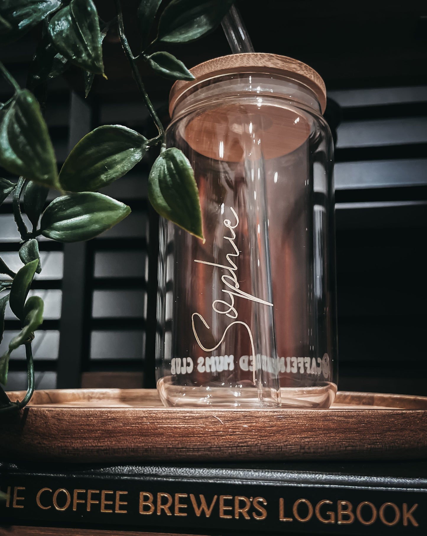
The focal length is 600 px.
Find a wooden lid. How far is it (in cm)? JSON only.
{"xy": [251, 67], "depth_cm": 25.4}
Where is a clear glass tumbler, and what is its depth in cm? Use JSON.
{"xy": [250, 240], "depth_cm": 26.6}
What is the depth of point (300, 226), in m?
0.29
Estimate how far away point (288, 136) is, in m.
0.28
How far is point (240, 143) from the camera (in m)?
0.27
